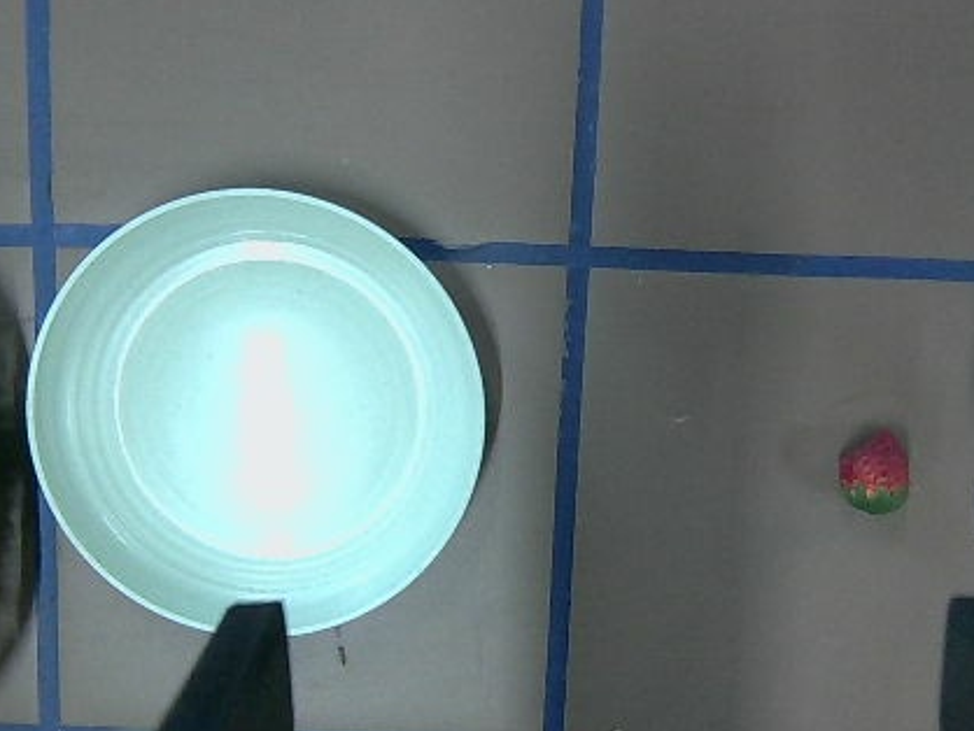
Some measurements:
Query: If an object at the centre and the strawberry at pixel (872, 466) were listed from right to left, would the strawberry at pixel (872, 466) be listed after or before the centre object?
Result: before
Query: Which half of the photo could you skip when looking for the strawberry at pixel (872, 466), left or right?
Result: left
